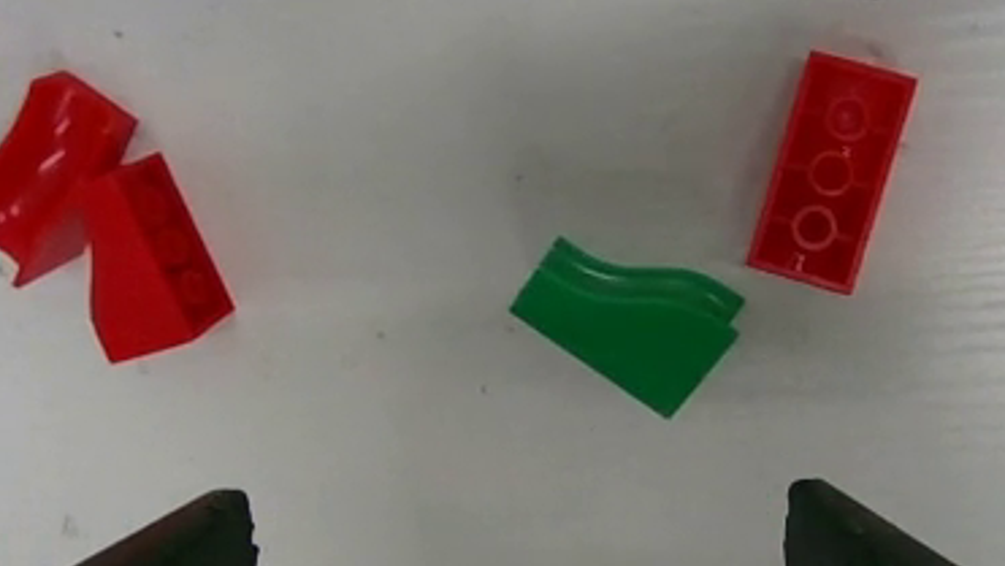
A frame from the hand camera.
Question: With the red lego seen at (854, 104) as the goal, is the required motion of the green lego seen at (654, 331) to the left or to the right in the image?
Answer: right

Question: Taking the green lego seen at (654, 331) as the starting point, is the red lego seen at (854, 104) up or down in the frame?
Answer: up

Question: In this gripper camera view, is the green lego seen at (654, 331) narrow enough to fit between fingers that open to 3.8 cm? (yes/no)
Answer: yes

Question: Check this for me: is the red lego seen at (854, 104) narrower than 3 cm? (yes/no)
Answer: yes

